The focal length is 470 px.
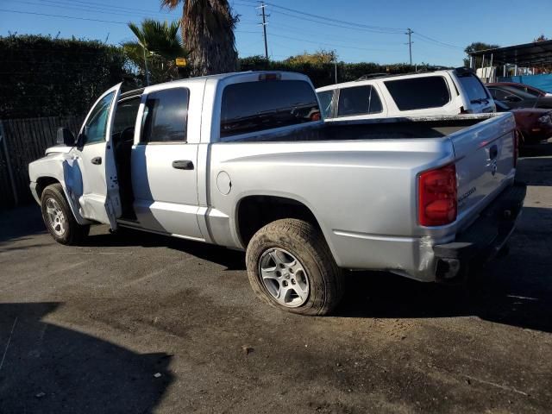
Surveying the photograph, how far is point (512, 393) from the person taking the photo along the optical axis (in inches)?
104

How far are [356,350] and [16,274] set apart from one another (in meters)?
4.07

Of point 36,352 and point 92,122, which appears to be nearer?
point 36,352

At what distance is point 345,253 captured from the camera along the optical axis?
326 centimetres

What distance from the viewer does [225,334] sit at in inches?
142

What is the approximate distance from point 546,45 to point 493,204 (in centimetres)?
1780

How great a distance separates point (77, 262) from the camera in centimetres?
558

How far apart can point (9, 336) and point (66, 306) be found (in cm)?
59

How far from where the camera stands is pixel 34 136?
9.74 meters

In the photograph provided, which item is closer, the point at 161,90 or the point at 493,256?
the point at 493,256

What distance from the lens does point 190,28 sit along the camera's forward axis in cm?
1108

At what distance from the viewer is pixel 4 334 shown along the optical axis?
3.83 m

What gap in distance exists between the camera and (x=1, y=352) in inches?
140

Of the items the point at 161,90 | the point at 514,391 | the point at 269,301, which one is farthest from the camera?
the point at 161,90

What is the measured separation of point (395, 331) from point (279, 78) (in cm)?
279

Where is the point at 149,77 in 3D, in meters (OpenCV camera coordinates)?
(-3.33, -3.42, 12.38)

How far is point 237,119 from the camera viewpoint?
170 inches

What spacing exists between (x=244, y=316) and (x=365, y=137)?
2304mm

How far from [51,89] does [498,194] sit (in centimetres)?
1008

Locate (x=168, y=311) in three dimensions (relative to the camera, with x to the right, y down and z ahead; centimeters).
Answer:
(-93, 91, 407)

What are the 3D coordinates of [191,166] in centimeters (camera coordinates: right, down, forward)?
(-74, -35, 414)

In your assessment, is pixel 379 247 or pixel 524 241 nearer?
pixel 379 247

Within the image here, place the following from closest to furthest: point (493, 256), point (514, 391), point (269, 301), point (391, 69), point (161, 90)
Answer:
point (514, 391) < point (493, 256) < point (269, 301) < point (161, 90) < point (391, 69)
